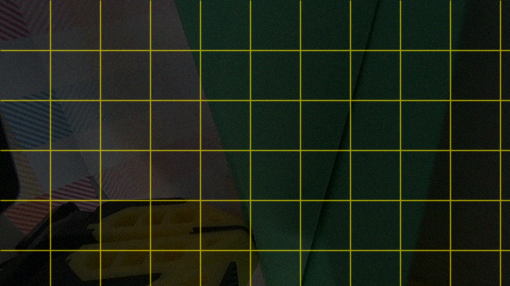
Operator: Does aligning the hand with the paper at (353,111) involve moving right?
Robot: Yes.
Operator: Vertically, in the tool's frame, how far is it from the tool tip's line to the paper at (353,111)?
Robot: Up: 5.1 cm.
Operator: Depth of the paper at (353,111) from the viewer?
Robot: 6.1 cm.
